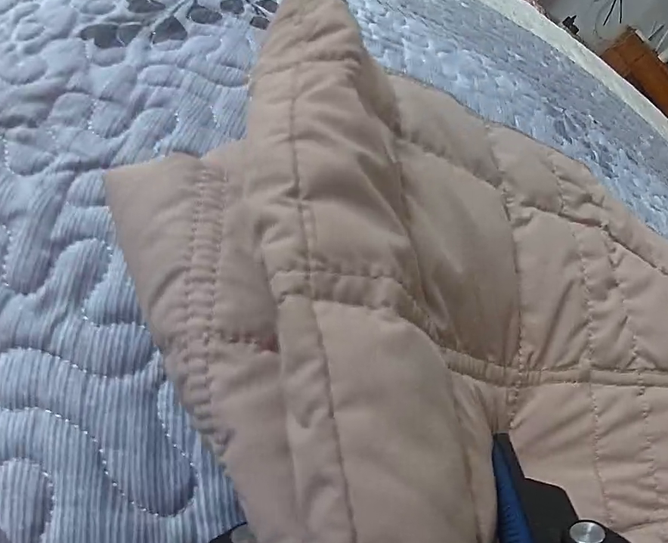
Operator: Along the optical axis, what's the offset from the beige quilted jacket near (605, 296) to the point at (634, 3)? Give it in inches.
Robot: 79.0 in
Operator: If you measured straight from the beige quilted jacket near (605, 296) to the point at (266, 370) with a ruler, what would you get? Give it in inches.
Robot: 5.9 in
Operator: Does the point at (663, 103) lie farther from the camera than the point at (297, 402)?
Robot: Yes
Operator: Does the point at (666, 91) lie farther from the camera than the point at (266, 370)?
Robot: Yes
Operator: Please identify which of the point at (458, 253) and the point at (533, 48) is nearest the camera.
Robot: The point at (458, 253)
